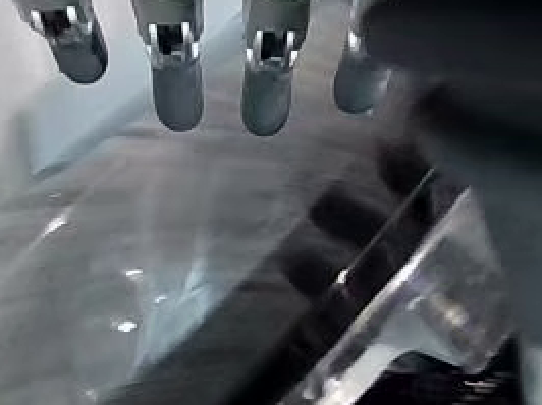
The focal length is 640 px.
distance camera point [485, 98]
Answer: Looks like 66 mm.
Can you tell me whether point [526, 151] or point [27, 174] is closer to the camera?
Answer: Point [526, 151] is closer.
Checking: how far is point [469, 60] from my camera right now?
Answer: 64 mm from the camera.
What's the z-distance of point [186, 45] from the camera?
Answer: I'd estimate 171 mm.
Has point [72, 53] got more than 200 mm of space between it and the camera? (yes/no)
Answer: No.
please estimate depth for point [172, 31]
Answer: 166 mm.
